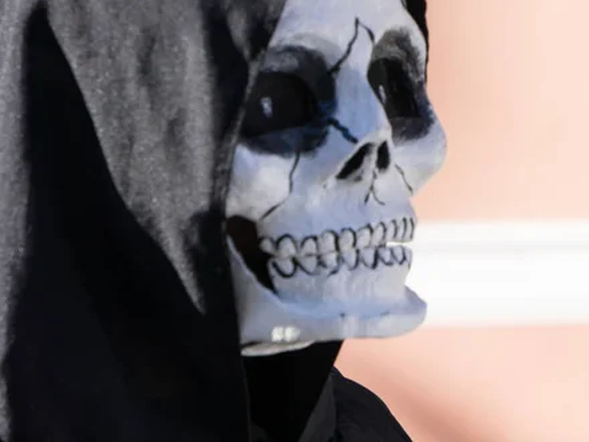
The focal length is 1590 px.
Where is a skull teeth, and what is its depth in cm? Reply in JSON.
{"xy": [340, 240], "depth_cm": 91.3}
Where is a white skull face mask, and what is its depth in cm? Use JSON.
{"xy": [331, 157], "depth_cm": 90.7}
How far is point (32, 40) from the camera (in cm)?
84.9
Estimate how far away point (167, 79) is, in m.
0.855
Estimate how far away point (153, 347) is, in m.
0.875
